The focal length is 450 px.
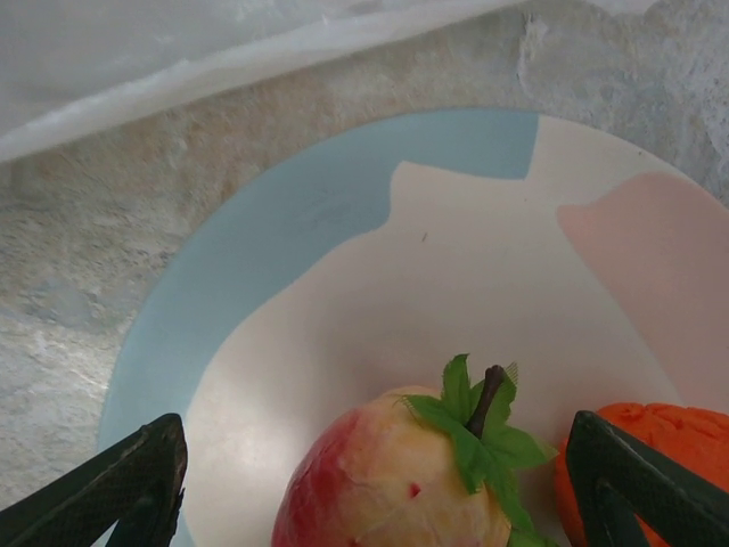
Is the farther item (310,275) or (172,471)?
(310,275)

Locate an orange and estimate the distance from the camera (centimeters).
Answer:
[684, 424], 12.1 centimeters

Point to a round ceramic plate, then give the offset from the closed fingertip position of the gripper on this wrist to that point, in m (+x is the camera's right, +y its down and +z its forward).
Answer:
[342, 274], offset (-0.011, -0.035, 0.056)

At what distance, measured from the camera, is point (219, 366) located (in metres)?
0.150

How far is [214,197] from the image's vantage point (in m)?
0.153

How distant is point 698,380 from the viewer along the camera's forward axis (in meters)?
0.155

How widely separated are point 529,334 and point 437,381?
35 mm

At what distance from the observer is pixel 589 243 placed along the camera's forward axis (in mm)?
153

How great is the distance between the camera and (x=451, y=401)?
0.370 feet

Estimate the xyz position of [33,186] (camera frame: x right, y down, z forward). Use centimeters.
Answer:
(-11.5, -3.0, 15.1)

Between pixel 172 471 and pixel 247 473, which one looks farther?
pixel 247 473

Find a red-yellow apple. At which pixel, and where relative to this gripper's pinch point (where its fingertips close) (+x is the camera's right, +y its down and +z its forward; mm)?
(399, 484), offset (4, 10, -1)

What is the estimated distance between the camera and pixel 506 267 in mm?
153

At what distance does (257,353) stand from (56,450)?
0.078 meters

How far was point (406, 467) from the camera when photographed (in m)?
0.096

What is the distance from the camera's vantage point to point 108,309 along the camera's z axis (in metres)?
0.152

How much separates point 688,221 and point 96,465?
0.597 ft

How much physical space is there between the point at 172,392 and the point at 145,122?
93 mm

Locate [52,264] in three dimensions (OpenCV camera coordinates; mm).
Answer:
(-108, -3, 151)
